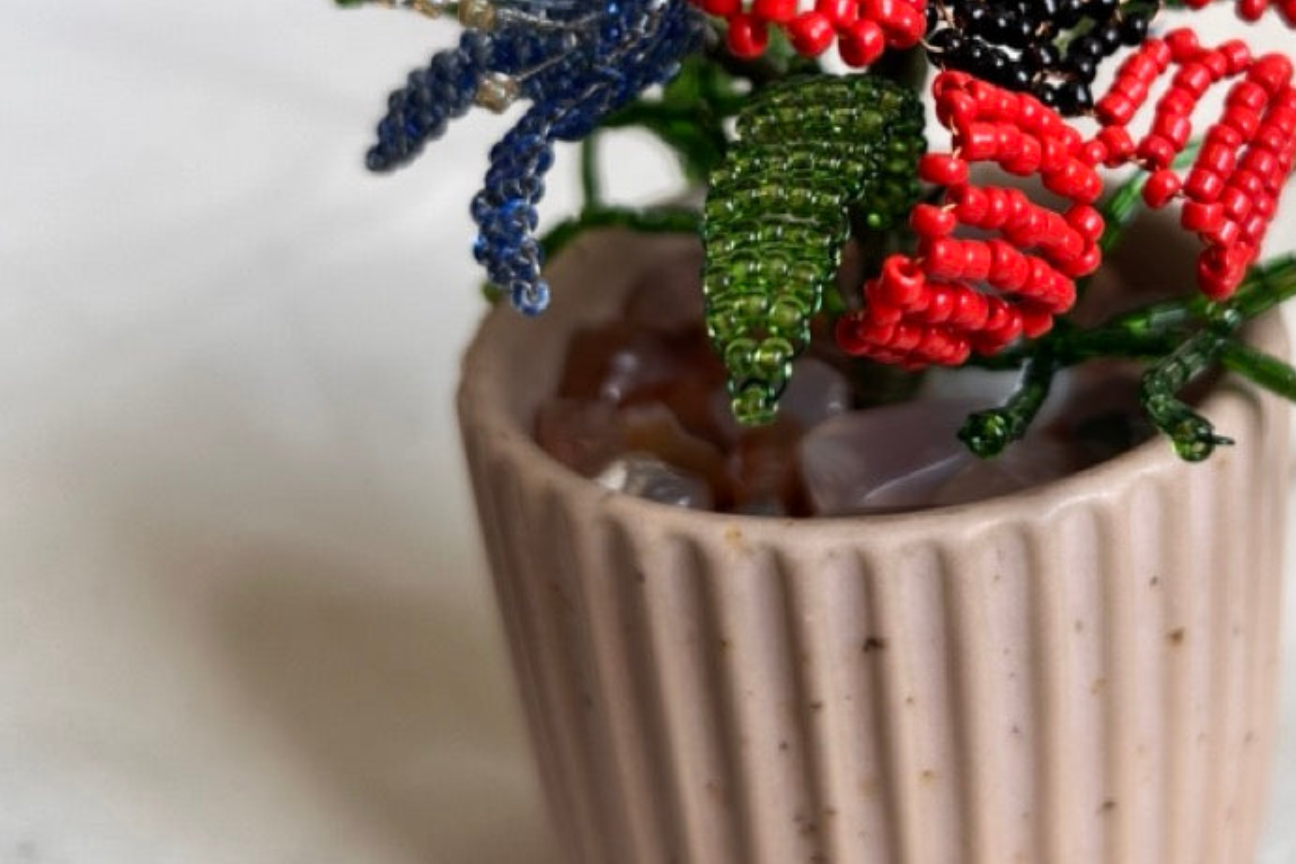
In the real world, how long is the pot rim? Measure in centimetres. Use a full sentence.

The overall length of the pot rim works out to 6.4 centimeters.

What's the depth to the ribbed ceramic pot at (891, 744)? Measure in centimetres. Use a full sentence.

The ribbed ceramic pot at (891, 744) sits 31.8 centimeters from the camera.

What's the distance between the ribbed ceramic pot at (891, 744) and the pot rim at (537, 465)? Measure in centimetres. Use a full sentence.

The 3D distance between the ribbed ceramic pot at (891, 744) and the pot rim at (537, 465) comes to 3.5 centimeters.

